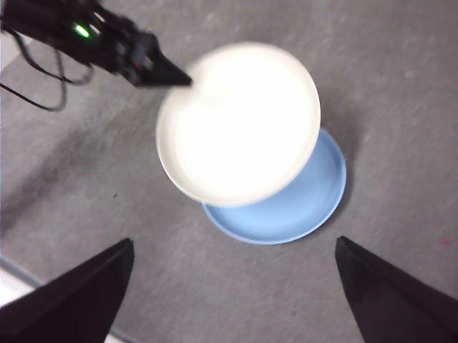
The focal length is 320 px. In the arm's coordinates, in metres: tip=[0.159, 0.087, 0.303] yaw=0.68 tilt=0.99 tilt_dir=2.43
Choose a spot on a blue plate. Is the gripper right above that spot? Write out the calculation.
Blue plate: pixel (285, 217)
Spot straight below the gripper: (301, 342)
Gap right in the picture ~ -0.004 m
Gap up in the picture ~ 0.143 m
Picture right, in the arm's axes = (cos(yaw), sin(yaw)) = (cos(0.68), sin(0.68)) = (0.778, 0.629)
Picture up, in the arm's axes = (-sin(yaw), cos(yaw)) = (-0.629, 0.778)
Move = gap right * picture right + gap up * picture up = -0.004 * (0.778, 0.629) + 0.143 * (-0.629, 0.778) = (-0.093, 0.109) m
Goal = tip + move = (0.159, 0.087) + (-0.093, 0.109) = (0.066, 0.196) m
Length of the move = sqrt((-0.093)**2 + 0.109**2) = 0.143 m
Lined up (within 0.02 m)? 0.143 >= 0.02, so no
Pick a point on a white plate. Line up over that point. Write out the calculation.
White plate: pixel (237, 132)
Spot straight below the gripper: (301, 342)
Gap right in the picture ~ -0.044 m
Gap up in the picture ~ 0.214 m
Picture right, in the arm's axes = (cos(yaw), sin(yaw)) = (cos(0.68), sin(0.68)) = (0.778, 0.629)
Picture up, in the arm's axes = (-sin(yaw), cos(yaw)) = (-0.629, 0.778)
Move = gap right * picture right + gap up * picture up = -0.044 * (0.778, 0.629) + 0.214 * (-0.629, 0.778) = (-0.169, 0.139) m
Goal = tip + move = (0.159, 0.087) + (-0.169, 0.139) = (-0.010, 0.226) m
Length of the move = sqrt((-0.169)**2 + 0.139**2) = 0.219 m
Already lined up (within 0.02 m)? 0.219 >= 0.02, so no
